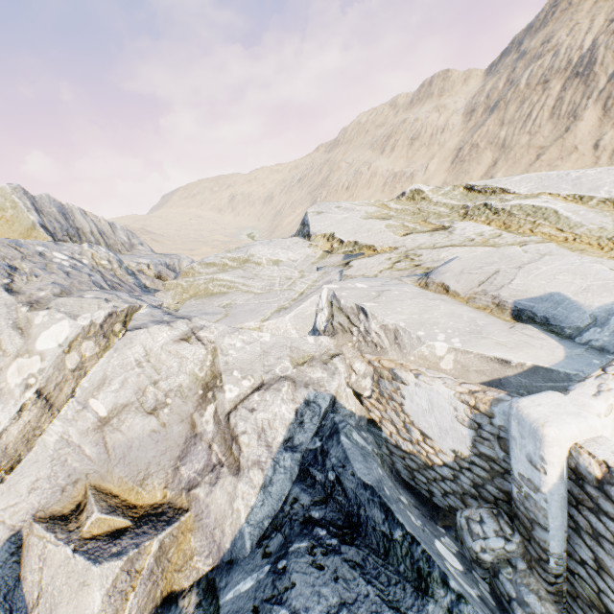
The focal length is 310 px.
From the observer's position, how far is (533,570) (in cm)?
441

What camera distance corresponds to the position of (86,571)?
436 centimetres

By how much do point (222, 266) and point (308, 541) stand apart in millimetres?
13408

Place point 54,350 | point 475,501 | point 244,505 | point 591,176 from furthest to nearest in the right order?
1. point 591,176
2. point 54,350
3. point 475,501
4. point 244,505

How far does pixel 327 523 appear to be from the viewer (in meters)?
4.44

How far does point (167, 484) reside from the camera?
18.7ft

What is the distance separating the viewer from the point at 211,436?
5812 mm

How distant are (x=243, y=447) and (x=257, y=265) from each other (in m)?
9.96

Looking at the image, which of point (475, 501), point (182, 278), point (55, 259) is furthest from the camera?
point (182, 278)

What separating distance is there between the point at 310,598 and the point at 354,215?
46.1 ft

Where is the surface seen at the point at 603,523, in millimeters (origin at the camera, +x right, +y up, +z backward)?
(3168, -2308, -3275)

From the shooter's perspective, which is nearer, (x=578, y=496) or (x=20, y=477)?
(x=578, y=496)

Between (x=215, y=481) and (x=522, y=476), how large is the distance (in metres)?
4.66

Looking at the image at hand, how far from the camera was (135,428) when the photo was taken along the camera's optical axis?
6.04 m

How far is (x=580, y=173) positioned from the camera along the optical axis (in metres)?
12.1

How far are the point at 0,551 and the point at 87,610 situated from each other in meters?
2.42

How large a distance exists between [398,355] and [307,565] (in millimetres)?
3838

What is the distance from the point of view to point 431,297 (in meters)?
7.42

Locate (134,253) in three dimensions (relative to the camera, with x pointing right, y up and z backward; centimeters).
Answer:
(-1227, 379, -2188)

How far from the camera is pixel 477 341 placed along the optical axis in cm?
609

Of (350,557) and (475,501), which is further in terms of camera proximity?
(475,501)

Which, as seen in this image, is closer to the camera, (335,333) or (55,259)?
(335,333)

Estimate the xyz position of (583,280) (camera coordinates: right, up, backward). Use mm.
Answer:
(6156, 587, -6828)
